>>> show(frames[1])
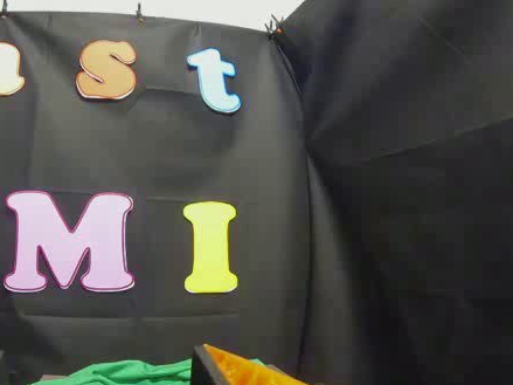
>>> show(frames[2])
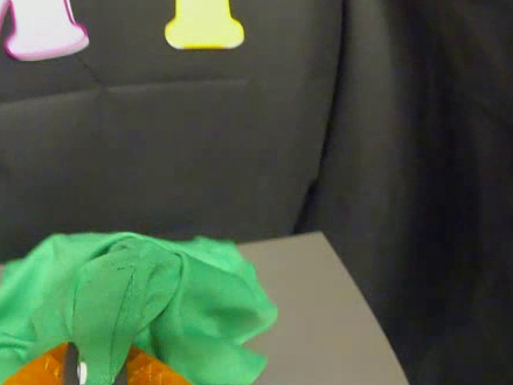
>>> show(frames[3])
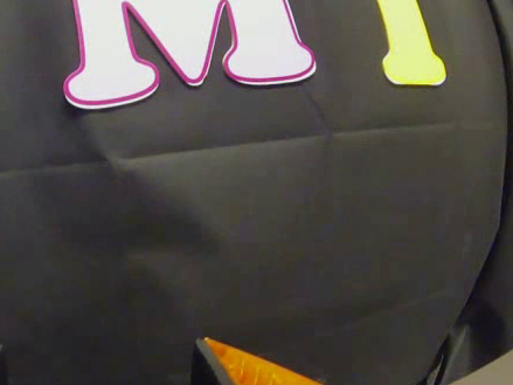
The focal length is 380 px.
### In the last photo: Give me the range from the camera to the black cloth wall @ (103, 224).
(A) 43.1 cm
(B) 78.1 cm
A

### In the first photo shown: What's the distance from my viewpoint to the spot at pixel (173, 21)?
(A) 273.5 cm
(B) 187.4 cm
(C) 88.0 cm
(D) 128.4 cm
D

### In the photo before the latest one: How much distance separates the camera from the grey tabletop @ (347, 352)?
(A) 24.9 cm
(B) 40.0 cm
A

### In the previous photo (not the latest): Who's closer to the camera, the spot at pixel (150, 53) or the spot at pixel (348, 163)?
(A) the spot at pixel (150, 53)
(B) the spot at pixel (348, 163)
A

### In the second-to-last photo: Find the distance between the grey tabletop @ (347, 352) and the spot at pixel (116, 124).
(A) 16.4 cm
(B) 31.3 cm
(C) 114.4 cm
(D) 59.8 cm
D

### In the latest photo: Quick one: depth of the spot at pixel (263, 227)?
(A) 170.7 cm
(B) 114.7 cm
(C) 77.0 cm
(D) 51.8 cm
D

